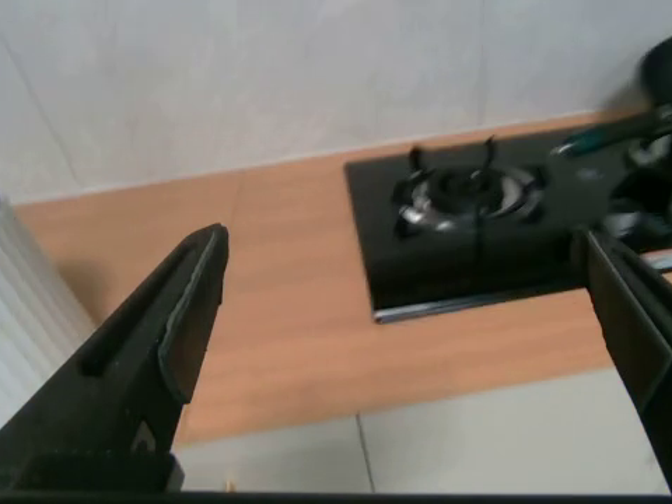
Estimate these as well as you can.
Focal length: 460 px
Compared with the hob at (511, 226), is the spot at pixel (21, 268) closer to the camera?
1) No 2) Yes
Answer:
2)
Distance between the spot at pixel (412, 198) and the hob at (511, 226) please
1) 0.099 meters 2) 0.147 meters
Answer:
2)
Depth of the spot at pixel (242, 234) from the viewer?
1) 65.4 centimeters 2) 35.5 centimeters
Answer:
1)
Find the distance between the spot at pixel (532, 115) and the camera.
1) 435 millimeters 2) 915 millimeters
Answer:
2)
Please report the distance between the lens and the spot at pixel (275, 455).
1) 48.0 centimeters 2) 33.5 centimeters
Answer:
1)
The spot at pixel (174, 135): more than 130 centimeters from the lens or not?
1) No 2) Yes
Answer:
1)
